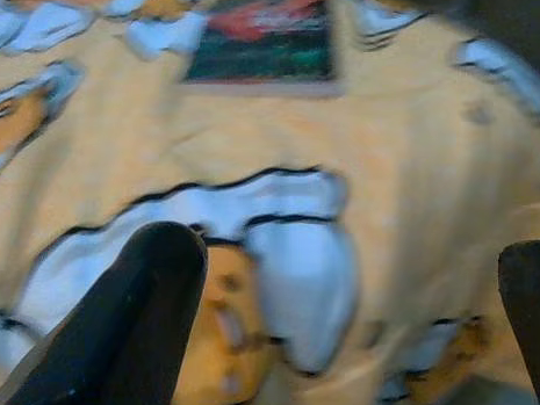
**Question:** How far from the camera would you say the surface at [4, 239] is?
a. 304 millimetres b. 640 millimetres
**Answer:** a.

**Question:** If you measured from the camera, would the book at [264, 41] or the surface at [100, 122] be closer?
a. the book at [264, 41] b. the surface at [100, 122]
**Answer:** b.

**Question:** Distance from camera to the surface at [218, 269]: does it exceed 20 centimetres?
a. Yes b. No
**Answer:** a.

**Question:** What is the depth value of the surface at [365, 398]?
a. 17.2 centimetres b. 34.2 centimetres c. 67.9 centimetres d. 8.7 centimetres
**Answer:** b.

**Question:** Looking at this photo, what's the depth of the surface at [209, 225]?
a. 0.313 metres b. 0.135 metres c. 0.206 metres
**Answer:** a.

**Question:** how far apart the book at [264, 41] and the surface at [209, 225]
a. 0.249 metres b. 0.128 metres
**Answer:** a.

